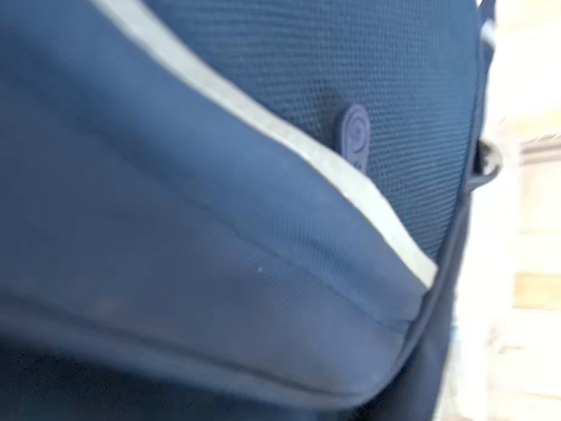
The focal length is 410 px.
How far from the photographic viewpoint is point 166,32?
0.07 metres

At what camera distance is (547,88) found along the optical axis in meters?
0.64

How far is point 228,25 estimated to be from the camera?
78 millimetres

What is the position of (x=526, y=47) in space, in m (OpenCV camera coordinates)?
(0.322, -0.194, 0.574)

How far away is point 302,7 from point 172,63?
0.04 metres

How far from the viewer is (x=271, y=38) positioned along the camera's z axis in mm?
88

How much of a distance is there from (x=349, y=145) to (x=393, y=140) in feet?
0.07

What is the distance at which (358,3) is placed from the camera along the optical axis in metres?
0.11

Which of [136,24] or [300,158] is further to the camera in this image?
[300,158]

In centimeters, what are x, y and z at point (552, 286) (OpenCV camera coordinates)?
(46.4, 12.4, 68.7)

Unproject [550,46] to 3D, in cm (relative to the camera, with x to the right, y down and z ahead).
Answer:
(34.9, -19.2, 56.6)

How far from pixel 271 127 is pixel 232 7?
20mm

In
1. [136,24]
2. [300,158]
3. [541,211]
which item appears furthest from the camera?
[541,211]

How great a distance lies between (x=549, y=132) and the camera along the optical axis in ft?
2.37

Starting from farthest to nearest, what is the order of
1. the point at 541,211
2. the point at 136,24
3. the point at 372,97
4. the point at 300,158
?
1. the point at 541,211
2. the point at 372,97
3. the point at 300,158
4. the point at 136,24

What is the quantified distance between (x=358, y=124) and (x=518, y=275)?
750 mm

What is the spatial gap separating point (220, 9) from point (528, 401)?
78.8 centimetres

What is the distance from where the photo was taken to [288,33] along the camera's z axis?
9.2cm

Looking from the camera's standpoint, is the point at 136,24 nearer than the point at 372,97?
Yes

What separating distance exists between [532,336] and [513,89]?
0.38 metres

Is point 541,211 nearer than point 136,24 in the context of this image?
No

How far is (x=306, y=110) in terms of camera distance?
9.6 cm

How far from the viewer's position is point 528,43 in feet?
1.85
